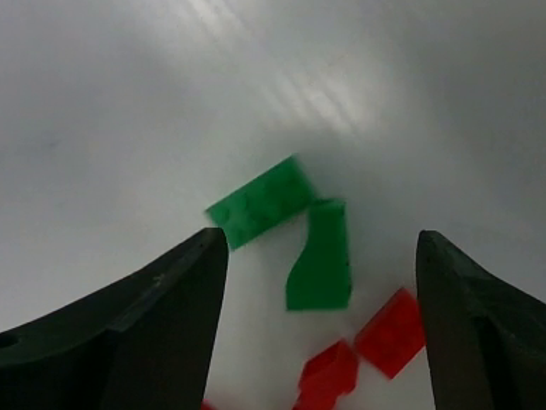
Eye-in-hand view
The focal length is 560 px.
the green lego at pixel x=277, y=195 offset from the fingertips along pointing direction: 22 mm
the green lego at pixel x=277, y=195 lateral side vs the fingertips: left
